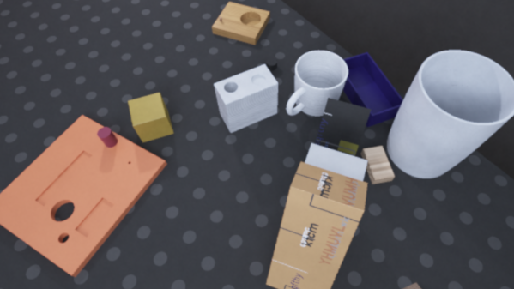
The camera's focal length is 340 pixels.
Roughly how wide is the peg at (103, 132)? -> 0.8 inches
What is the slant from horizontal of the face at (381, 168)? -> 0 degrees
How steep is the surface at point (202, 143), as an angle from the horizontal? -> 0 degrees
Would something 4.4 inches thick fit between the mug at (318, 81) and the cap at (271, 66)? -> no
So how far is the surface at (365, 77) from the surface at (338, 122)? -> 6.8 inches
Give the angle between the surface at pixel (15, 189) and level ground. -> 0 degrees
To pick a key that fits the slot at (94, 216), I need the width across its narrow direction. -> 0.9 inches
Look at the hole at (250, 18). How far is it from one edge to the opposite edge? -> 1.6 inches
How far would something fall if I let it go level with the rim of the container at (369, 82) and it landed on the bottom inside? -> 1.2 inches
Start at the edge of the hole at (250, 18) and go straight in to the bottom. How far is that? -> 0.6 inches
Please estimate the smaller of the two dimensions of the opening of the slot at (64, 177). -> 0.7 inches
